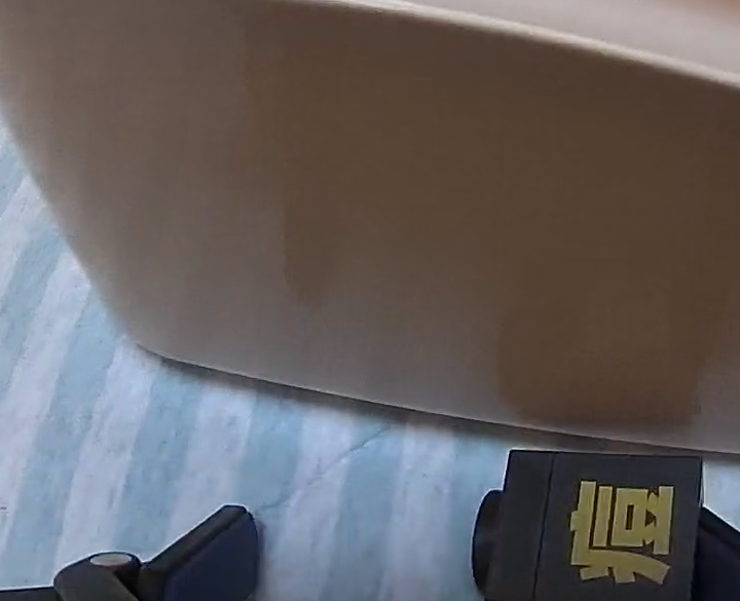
**Question:** Please give distance of the tan plastic bin at (465, 239) from the spot at (468, 29).
**Answer:** About 1.5 inches

**Question:** which of the spot at (585, 231) and the gold character at (597, 548) does the camera see from farther away
**Answer:** The gold character at (597, 548)

**Question:** Say whether the tan plastic bin at (465, 239) is located less than 2 inches from the camera that shot this. Answer yes or no.
**Answer:** No

**Question:** delta depth the spot at (87, 246) vs the spot at (538, 117)?
**Answer:** About 2.1 inches

**Question:** What's the distance to the spot at (350, 552) from the camera position?
**Answer:** About 6.0 inches

**Question:** Say the depth of the spot at (468, 29).
**Answer:** About 2.8 inches

**Question:** Estimate how far from the lens the spot at (463, 172) is.
**Answer:** About 3.5 inches

